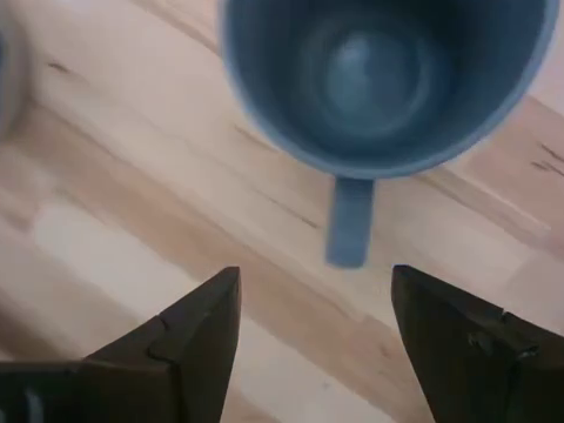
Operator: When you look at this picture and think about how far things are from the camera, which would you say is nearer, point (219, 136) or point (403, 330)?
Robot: point (403, 330)
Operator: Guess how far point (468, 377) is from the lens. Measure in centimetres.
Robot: 7.1 cm
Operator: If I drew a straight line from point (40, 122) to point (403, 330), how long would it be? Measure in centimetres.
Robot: 23.0 cm
